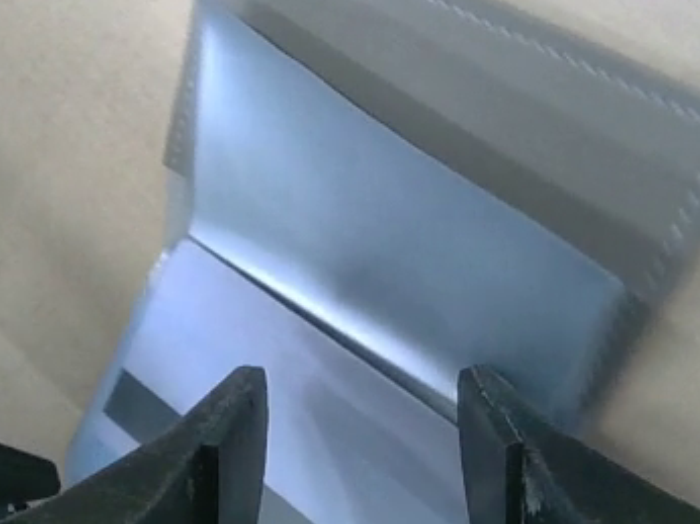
The point at (106,474) is at a depth of 3.7 in.
The camera depth at the point at (694,266) is 4.9 in.
From the viewpoint of this photo, the point at (177,1) is 6.8 in away.
